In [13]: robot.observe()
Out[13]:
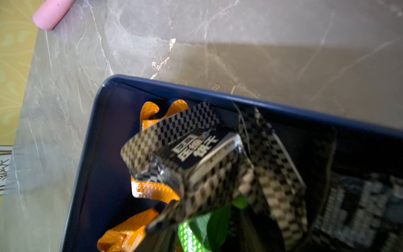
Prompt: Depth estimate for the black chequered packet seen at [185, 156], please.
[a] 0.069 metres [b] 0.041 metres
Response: [a] 0.069 metres

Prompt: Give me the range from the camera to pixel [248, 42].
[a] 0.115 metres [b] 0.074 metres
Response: [a] 0.115 metres

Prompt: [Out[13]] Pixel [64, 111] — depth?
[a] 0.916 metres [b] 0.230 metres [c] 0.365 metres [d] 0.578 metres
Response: [b] 0.230 metres

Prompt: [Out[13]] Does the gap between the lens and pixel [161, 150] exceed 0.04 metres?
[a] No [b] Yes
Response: [b] Yes

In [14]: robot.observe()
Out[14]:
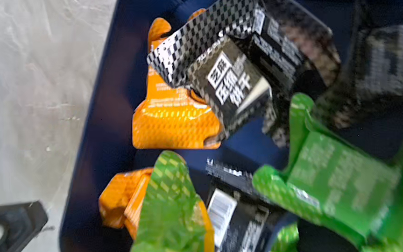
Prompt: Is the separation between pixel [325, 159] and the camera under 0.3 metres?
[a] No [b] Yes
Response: [b] Yes

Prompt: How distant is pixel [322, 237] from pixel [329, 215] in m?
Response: 0.020 metres

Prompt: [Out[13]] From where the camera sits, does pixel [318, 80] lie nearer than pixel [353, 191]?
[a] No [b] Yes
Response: [a] No

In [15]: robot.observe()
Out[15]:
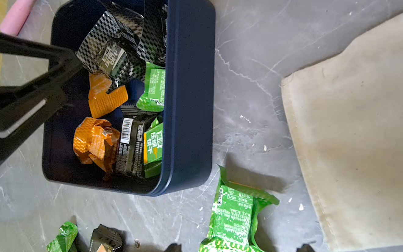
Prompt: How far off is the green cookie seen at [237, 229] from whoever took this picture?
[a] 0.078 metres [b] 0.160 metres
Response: [b] 0.160 metres

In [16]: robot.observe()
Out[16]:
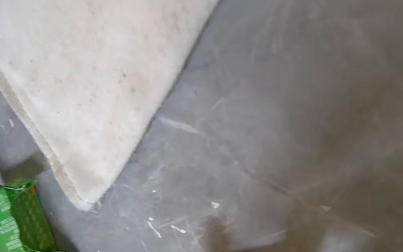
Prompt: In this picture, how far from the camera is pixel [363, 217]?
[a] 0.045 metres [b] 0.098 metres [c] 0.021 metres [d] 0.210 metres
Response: [b] 0.098 metres

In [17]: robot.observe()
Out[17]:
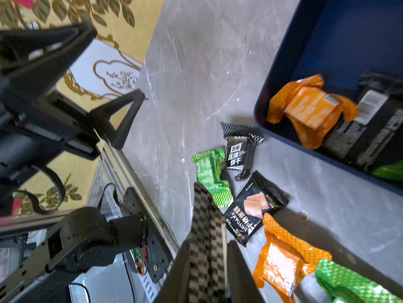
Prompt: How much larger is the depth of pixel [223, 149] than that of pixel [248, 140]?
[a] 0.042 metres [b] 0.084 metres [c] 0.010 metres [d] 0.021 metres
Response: [a] 0.042 metres

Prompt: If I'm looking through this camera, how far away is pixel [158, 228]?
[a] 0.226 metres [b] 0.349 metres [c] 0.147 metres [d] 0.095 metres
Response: [b] 0.349 metres

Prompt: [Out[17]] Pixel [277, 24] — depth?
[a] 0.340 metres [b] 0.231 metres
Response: [b] 0.231 metres

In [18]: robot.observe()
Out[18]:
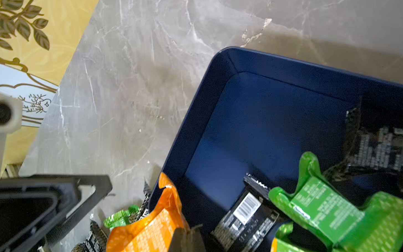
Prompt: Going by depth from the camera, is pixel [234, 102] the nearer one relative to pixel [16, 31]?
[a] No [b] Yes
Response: [b] Yes

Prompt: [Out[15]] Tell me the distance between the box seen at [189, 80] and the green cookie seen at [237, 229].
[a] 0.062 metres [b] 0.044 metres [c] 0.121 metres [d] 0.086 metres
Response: [c] 0.121 metres

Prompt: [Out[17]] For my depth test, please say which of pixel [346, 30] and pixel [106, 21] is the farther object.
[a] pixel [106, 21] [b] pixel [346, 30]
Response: [a] pixel [106, 21]

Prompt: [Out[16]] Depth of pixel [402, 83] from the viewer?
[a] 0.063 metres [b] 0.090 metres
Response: [b] 0.090 metres

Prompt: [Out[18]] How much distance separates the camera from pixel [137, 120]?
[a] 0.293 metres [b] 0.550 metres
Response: [a] 0.293 metres

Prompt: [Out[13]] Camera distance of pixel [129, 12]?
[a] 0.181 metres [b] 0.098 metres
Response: [a] 0.181 metres

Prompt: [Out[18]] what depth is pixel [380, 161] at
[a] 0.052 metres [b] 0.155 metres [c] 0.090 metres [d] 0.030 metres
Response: [b] 0.155 metres

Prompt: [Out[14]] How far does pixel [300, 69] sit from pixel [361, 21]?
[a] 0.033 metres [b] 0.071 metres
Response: [a] 0.033 metres

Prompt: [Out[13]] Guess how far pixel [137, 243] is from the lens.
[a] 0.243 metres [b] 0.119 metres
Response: [b] 0.119 metres

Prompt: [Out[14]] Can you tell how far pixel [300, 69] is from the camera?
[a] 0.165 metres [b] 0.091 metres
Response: [a] 0.165 metres

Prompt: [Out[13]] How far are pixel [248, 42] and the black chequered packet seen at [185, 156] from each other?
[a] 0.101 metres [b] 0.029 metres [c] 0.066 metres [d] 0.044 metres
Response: [a] 0.101 metres

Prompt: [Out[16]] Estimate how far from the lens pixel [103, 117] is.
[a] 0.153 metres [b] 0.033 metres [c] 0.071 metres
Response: [a] 0.153 metres

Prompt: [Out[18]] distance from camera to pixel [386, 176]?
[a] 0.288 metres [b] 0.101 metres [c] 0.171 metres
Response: [c] 0.171 metres

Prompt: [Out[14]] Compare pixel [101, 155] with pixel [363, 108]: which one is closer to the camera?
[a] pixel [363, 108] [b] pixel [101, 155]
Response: [a] pixel [363, 108]

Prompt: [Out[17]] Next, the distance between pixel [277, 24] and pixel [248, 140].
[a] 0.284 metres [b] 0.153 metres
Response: [b] 0.153 metres

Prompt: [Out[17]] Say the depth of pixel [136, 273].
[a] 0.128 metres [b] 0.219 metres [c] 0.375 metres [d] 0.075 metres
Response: [c] 0.375 metres

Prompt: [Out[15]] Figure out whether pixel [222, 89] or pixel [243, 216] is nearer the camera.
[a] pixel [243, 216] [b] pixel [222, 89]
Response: [a] pixel [243, 216]

